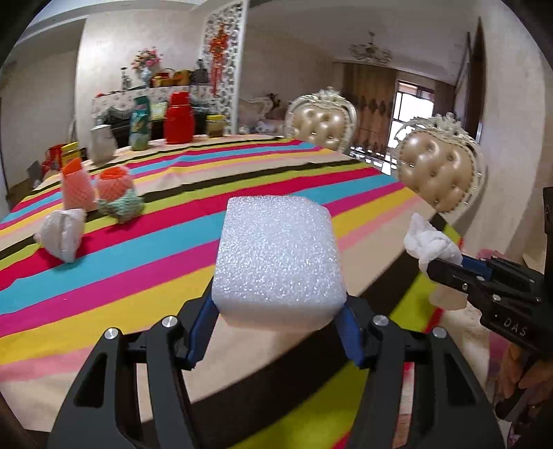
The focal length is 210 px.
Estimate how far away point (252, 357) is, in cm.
14.4
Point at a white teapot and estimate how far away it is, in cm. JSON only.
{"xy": [102, 141], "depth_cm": 53.0}
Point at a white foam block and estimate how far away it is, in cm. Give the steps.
Pixel: (278, 255)
Edge pixels: (216, 257), (341, 269)
Apparent span = sqrt((341 - 216)^2 + (269 - 257)^2) = 126 px
Real span ≈ 5.8 cm
Depth = focal length * real span / apparent span = 210 * 5.8 / 126 = 9.7 cm
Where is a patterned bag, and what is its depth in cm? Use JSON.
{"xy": [140, 126], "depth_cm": 66.2}
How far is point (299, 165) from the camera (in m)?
0.609
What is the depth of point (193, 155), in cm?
62.0
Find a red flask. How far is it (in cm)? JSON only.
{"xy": [178, 117], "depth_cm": 74.6}
